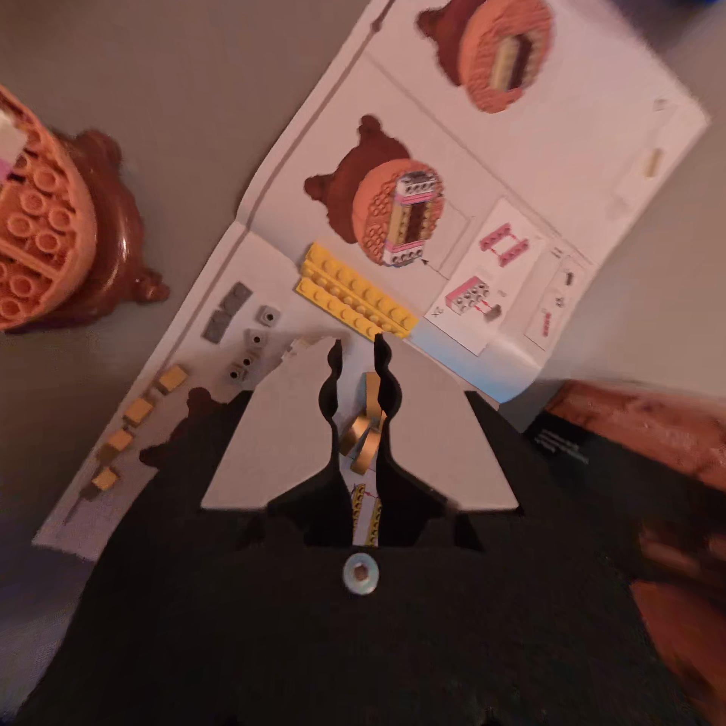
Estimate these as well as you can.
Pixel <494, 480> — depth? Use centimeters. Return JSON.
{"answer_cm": 6.8}
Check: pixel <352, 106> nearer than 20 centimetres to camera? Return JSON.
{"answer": true}
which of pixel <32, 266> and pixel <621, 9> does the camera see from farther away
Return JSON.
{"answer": "pixel <621, 9>"}
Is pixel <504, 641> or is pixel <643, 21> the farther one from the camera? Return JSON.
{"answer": "pixel <643, 21>"}
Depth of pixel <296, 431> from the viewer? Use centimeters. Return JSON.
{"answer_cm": 8.0}
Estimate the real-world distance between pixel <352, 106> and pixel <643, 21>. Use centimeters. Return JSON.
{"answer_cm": 15.8}
